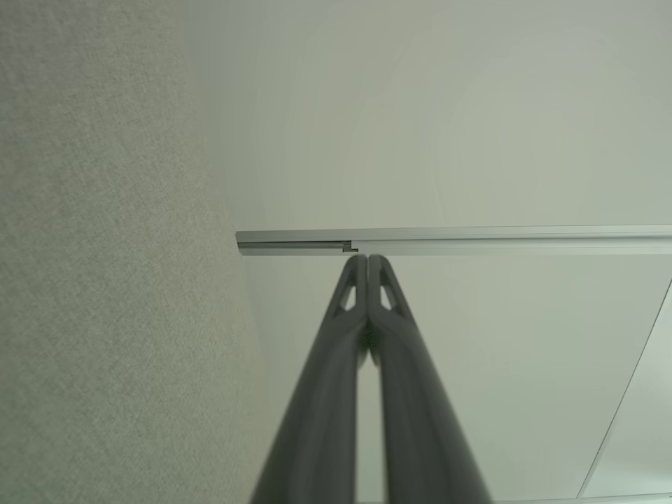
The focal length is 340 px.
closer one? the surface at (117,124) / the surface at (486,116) The surface at (117,124).
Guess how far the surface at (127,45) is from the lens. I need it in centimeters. 24.6 cm.
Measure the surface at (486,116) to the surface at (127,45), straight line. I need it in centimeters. 56.9 cm.
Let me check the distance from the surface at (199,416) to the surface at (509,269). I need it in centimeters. 67.5 cm.
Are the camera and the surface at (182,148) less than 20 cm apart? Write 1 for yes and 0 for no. 0
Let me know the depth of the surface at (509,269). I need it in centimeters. 74.2 cm.
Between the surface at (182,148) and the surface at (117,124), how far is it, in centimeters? 8.0 cm.
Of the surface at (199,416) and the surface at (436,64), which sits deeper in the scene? The surface at (436,64).
